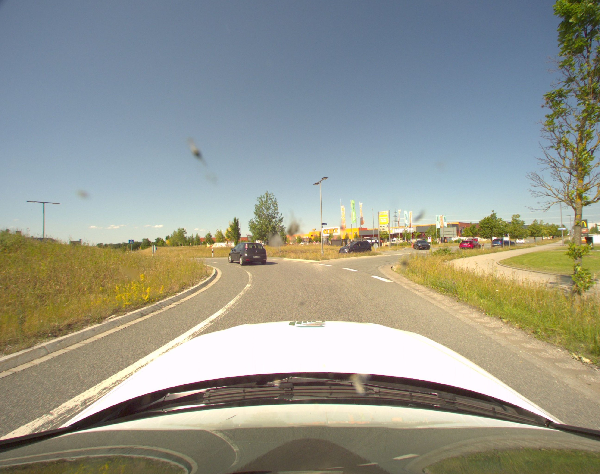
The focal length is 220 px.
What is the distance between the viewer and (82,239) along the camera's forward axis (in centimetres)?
1017

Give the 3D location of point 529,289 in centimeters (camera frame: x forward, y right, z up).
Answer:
(487, 488, -115)

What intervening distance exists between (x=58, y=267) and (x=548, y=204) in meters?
12.8

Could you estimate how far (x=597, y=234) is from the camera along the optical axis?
40953 mm

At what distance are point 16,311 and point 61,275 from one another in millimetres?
3101

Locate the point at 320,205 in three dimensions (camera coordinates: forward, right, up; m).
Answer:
(20.29, 1.48, 2.66)

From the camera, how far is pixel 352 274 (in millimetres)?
9664

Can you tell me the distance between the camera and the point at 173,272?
30.0ft

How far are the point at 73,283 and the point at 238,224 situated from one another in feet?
141

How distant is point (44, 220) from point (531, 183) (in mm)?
42227

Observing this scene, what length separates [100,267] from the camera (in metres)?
7.32

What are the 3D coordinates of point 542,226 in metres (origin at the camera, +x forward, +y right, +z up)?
(57.25, 60.79, 2.18)

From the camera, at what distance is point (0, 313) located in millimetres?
3521

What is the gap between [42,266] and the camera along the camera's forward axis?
22.4 ft

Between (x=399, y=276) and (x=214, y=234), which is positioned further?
(x=214, y=234)

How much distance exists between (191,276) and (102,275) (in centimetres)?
266

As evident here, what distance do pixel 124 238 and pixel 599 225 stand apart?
103m

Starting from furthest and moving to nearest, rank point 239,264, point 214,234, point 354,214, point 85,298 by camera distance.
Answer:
point 214,234 > point 354,214 > point 239,264 > point 85,298

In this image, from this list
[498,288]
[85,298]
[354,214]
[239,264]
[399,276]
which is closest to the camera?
[85,298]

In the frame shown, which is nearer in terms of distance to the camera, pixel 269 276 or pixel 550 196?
pixel 550 196

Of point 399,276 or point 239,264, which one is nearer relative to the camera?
point 399,276

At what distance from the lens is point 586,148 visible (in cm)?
407

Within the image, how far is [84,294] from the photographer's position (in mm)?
5643
